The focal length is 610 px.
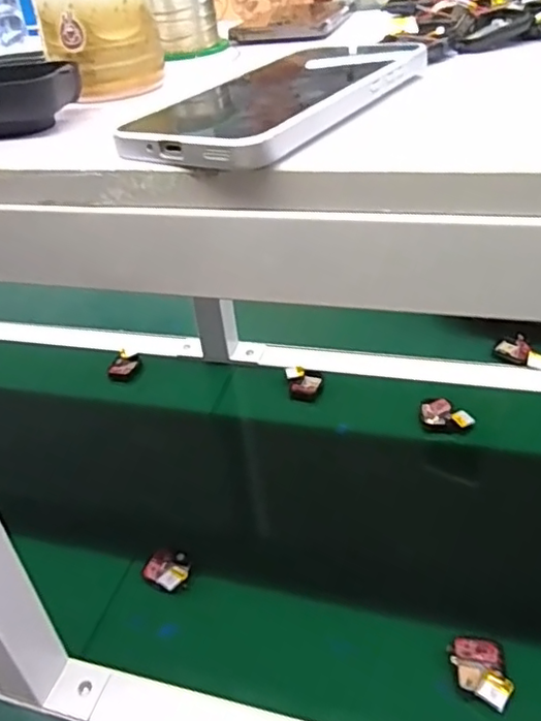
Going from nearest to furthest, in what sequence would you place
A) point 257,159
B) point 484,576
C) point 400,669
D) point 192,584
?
point 257,159 → point 400,669 → point 192,584 → point 484,576

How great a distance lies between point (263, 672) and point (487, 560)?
15.93 inches

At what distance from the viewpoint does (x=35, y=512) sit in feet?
2.796

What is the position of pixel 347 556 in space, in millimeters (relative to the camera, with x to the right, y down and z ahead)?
(107, 269, 889)

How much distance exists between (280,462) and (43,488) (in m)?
0.329

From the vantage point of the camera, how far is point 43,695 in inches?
19.61

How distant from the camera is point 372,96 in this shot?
0.267 metres

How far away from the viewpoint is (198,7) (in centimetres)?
42.0

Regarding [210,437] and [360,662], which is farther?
[210,437]

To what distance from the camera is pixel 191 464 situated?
0.901 metres

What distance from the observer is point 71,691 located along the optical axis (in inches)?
19.79

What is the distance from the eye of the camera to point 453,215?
0.214 metres

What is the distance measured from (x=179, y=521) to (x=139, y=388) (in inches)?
8.33

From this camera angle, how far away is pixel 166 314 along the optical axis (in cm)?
90.9

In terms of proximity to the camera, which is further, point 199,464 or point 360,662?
point 199,464

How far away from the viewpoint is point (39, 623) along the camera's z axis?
48.0 centimetres

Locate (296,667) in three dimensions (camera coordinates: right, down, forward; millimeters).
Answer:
(21, 240, 511)

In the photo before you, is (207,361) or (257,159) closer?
(257,159)

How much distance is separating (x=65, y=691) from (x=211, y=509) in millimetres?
414

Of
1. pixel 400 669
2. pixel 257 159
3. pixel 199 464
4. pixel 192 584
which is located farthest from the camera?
pixel 199 464

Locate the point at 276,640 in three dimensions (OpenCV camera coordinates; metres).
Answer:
(0.004, 0.225, 0.523)

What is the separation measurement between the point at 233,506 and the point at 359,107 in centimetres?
73.1

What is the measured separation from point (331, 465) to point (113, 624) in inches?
16.79
